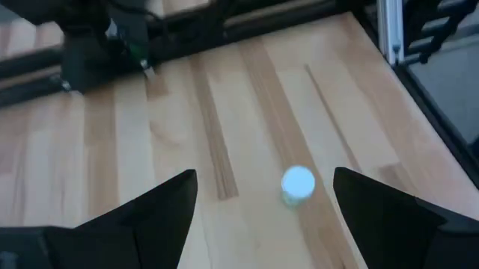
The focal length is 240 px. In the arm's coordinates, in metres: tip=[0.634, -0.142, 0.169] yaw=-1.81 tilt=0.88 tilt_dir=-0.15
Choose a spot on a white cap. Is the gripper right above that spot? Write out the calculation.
White cap: at (298, 178)
Going straight down, the gripper lands at: (268, 232)
Gap right in the image: about 0.027 m
Gap up in the image: about 0.032 m
Image right, in the arm's axes = (cos(yaw), sin(yaw)) = (cos(-1.81), sin(-1.81)) = (-0.237, -0.972)
Image up, in the arm's axes = (-sin(yaw), cos(yaw)) = (0.972, -0.237)
Move = gap right * image right + gap up * image up = 0.027 * (-0.237, -0.972) + 0.032 * (0.972, -0.237) = (0.025, -0.034) m
Goal = tip + move = (0.634, -0.142) + (0.025, -0.034) = (0.659, -0.176) m
Distance to move = sqrt(0.025^2 + (-0.034)^2) = 0.042 m
Lined up (within 0.02 m)? 0.042 >= 0.02, so no
